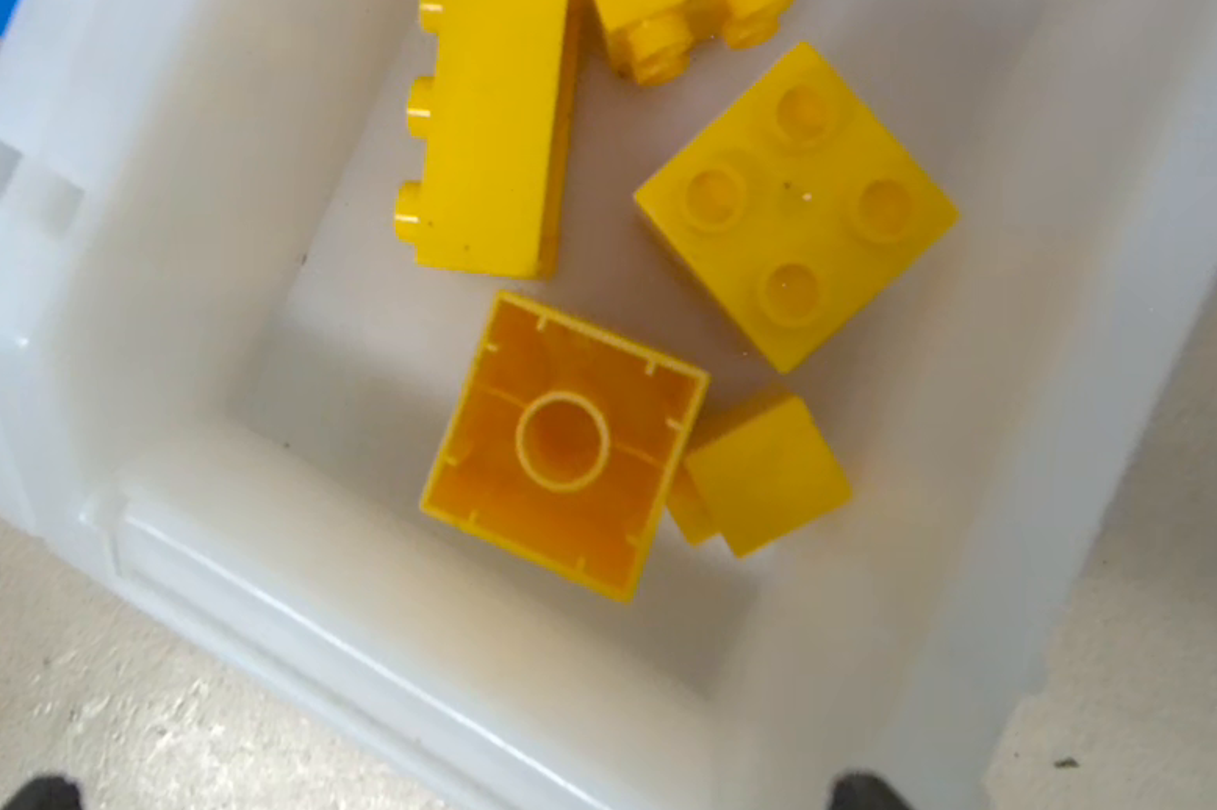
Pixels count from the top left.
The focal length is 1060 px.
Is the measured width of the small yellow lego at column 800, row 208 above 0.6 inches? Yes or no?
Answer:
Yes.
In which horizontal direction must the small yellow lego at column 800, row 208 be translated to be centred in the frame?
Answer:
Left.
